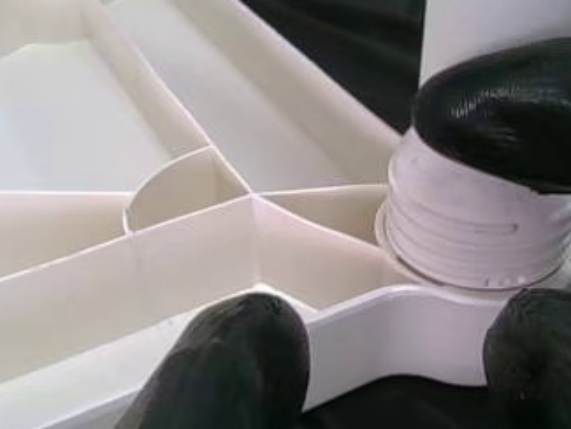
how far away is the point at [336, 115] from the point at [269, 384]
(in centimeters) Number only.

10.9

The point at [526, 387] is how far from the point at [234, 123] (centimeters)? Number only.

13.7

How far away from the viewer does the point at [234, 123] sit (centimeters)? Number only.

20.4

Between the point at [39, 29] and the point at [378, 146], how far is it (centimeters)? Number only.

13.6

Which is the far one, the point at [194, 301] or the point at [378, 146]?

point at [378, 146]

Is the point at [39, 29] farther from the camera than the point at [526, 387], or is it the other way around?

point at [39, 29]

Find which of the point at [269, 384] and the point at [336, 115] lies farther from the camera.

point at [336, 115]

